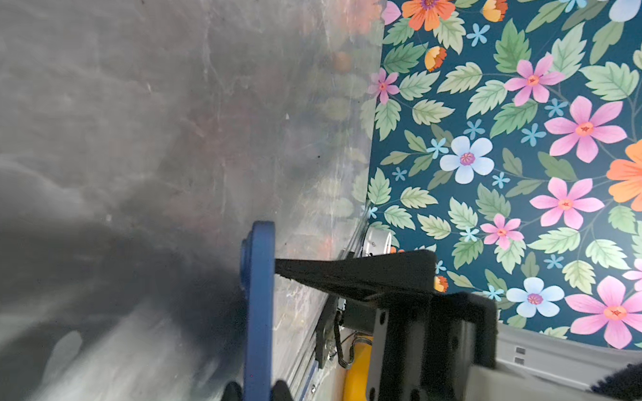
Prompt: Estimate the distance from the camera to the surface at (480, 215).
Response: 28.8 inches

Prompt: how far is it the surface at (356, 126) to the surface at (429, 371)
Response: 14.8 inches

Prompt: Measure how far the surface at (480, 215) and the surface at (513, 4) are from each other.
Response: 13.9 inches

Prompt: Does the surface at (429, 371) sit beyond the 10 inches mark from the camera?
Response: no

Prompt: Work out which of the surface at (513, 4) and the surface at (356, 126) is closer to the camera.
Response: the surface at (356, 126)

